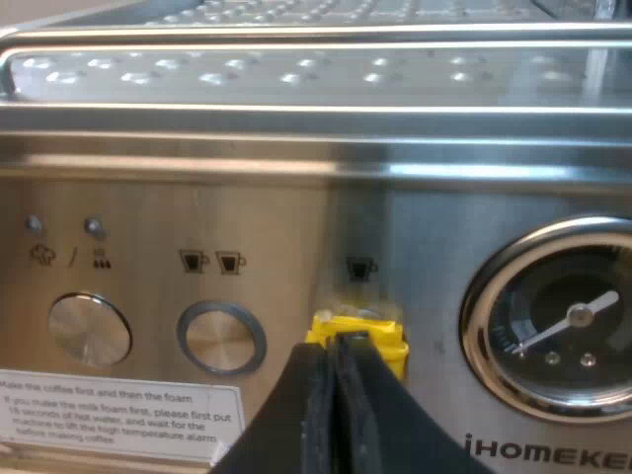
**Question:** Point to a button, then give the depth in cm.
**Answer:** (222, 338), 13.2 cm

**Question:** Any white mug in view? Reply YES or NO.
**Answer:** NO.

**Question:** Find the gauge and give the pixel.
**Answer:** (563, 316)

